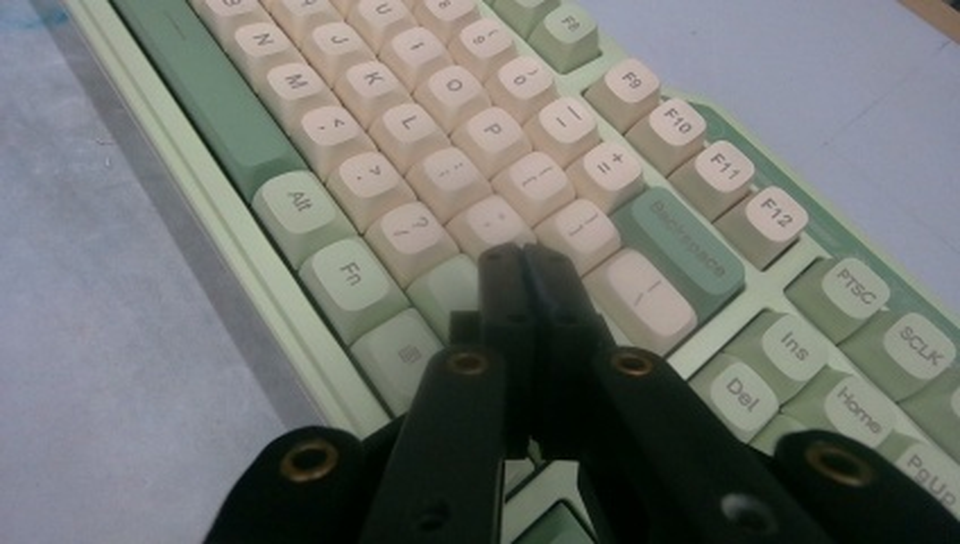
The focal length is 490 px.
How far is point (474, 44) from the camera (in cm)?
15.0
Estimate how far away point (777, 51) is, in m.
0.241
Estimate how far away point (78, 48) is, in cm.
16.5
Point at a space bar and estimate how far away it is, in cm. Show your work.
Location: (254, 153)
Endpoints: (182, 103), (232, 68)
Size in the image = √((232 − 182)² + (103 − 68)²) = 61 px
Actual size ≈ 1.7 cm
Depth = focal length × actual size ÷ size in the image = 490 × 1.7 ÷ 61 = 13.7 cm
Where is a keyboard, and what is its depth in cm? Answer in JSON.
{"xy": [388, 134], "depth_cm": 13.4}
